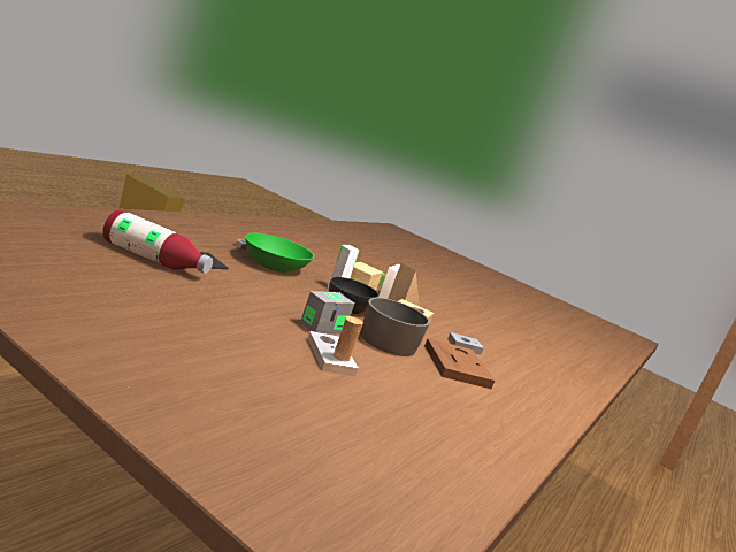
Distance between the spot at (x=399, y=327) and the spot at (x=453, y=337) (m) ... 0.21
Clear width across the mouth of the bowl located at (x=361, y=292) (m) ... 0.10
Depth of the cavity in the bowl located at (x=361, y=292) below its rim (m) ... 0.04
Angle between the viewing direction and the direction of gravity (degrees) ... 76
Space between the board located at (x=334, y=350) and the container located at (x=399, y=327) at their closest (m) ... 0.07
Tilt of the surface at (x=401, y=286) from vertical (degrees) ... 0
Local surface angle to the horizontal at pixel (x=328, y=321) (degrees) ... 90
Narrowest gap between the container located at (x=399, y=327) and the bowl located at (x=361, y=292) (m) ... 0.04
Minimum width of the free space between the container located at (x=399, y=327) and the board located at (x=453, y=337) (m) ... 0.10
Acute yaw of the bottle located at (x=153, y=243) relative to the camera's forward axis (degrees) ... 79
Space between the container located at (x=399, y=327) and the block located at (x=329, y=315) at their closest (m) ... 0.03
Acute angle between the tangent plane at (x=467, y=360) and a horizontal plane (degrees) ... 1
